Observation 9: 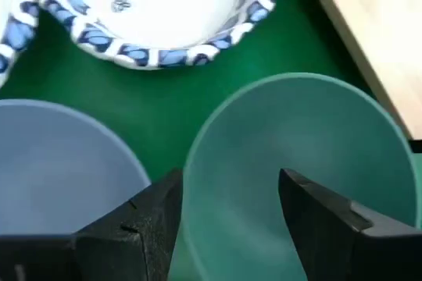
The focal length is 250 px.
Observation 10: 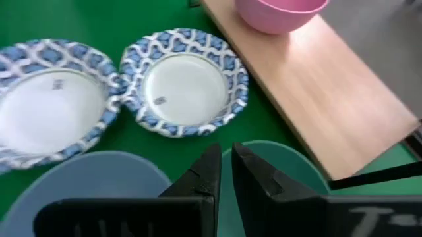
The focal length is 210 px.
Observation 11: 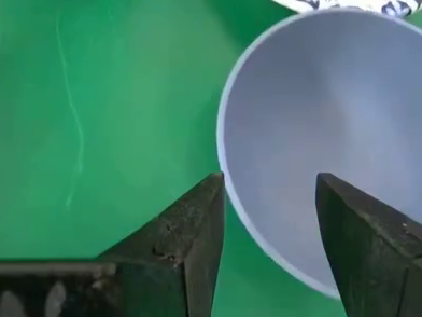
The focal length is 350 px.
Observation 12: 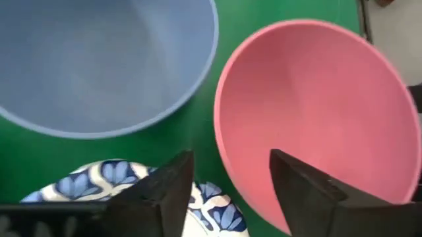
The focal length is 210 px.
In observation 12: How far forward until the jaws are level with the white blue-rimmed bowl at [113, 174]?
around 1.8 centimeters

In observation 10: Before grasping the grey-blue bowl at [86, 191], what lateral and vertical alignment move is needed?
14.6 centimeters left and 10.1 centimeters down

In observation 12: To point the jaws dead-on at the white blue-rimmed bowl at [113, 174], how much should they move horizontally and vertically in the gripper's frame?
7.3 centimeters left and 2.2 centimeters down

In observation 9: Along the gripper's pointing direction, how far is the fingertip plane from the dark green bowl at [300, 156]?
around 8.5 centimeters

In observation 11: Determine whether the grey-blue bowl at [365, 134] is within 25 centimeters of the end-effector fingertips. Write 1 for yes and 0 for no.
1

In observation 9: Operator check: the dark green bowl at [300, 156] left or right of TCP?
right

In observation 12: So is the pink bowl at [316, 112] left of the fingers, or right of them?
right

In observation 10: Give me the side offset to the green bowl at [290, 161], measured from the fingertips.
8.3 centimeters right

